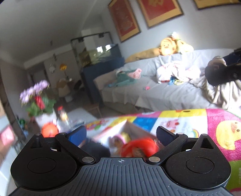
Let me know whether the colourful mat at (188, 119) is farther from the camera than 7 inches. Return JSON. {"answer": true}
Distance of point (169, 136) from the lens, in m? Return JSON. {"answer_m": 0.10}
